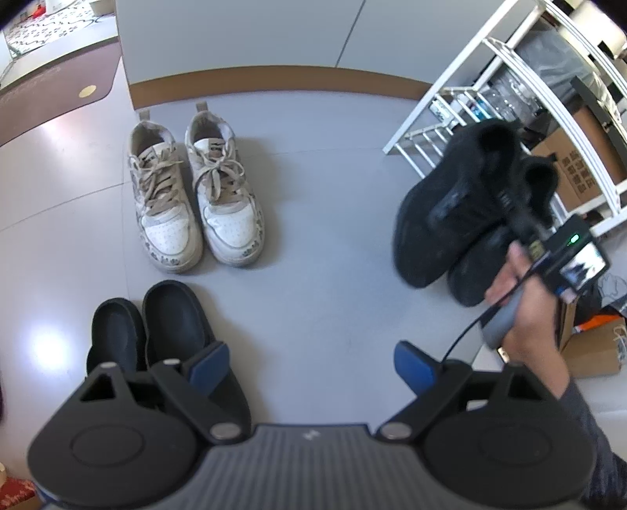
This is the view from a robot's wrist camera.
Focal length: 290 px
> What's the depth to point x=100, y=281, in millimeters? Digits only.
408
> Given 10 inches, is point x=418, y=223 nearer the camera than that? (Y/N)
N
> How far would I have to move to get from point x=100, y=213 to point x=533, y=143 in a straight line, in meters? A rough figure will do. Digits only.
1.29
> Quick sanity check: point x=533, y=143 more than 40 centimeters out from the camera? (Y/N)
Y
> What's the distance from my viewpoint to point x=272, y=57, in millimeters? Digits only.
511
